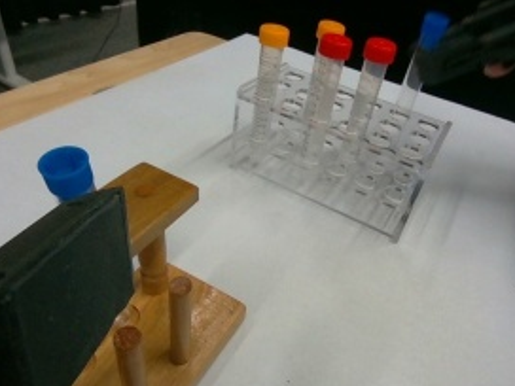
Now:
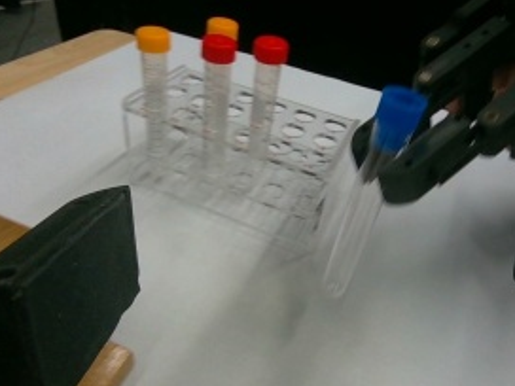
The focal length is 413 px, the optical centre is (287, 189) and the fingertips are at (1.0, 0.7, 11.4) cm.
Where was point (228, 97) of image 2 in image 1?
[334, 92]
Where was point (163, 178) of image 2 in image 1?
[261, 163]
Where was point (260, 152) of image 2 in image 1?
[356, 145]
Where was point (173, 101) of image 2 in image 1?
[279, 93]
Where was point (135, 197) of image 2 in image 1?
[226, 181]
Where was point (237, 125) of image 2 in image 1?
[337, 119]
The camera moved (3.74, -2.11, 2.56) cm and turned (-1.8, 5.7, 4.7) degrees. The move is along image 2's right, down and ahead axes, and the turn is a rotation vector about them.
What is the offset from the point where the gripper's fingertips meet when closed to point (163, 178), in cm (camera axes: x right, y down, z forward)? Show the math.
Match in image 1: (261, 163)
Lens distortion: small
Corrected for the turn = (261, 163) rotated by (1.8, -5.7, -4.7) degrees = (217, 154)
Shift in x = 217 - 163 = 54 px
Pixels from centre = 217 - 287 = -70 px
Depth = (focal length * move right - pixels from centre * move ahead) / shift = (413 * 3.74 - (-70) * 2.56) / 54 = (1544.62 - (-179.2)) / 54 = 1723.82 / 54 = 31.9 cm
Right of the camera = (x - centre x) * depth / focal length = (163 - 287) * 31.9 / 413 = -9.6 cm
Down from the camera = (y - centre y) * depth / focal length = (178 - 189) * 31.9 / 413 = -0.8 cm
Offset = (right, down, depth) - fingertips = (-9.6, -0.8, 31.9) - (1.0, 0.7, 11.4) = (-10.6, -1.5, 20.5) cm
Between the fingers? no
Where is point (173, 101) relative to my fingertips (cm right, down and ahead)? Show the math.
Match in image 1: (279, 93)
Lens distortion: small
Corrected for the turn = (279, 93) rotated by (1.8, -5.7, -4.7) degrees = (229, 81)
Shift in x = 229 - 173 = 56 px
Pixels from centre = 229 - 287 = -58 px
Depth = (focal length * move right - pixels from centre * move ahead) / shift = (413 * 3.74 - (-58) * 2.56) / 56 = (1544.62 - (-148.48)) / 56 = 1693.1 / 56 = 30.2 cm
Right of the camera = (x - centre x) * depth / focal length = (173 - 287) * 30.2 / 413 = -8.3 cm
Down from the camera = (y - centre y) * depth / focal length = (101 - 189) * 30.2 / 413 = -6.4 cm
Offset = (right, down, depth) - fingertips = (-8.3, -6.4, 30.2) - (1.0, 0.7, 11.4) = (-9.3, -7.1, 18.8) cm
Between the fingers? no
